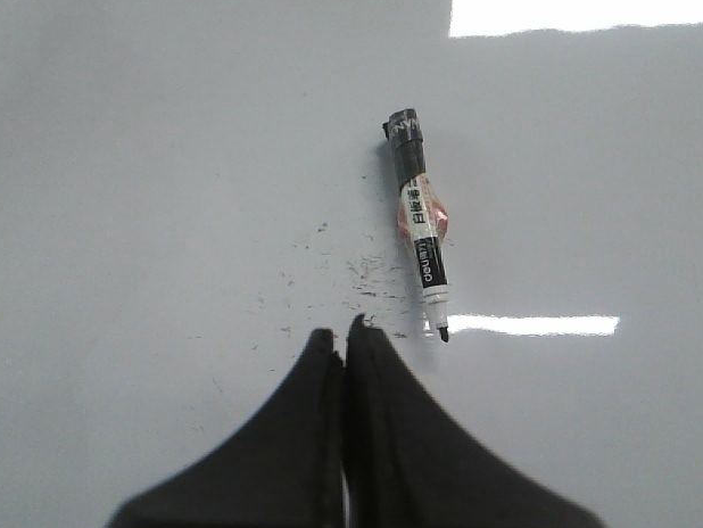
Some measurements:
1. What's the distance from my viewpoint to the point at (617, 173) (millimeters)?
Estimated at 340 millimeters.
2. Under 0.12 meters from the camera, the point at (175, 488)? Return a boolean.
True
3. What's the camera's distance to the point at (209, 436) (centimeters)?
Roughly 33 centimeters.
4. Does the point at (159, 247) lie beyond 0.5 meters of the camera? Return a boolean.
False
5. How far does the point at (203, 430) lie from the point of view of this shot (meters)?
I'd say 0.33 meters.
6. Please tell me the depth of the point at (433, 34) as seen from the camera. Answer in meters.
Approximately 0.37 meters.
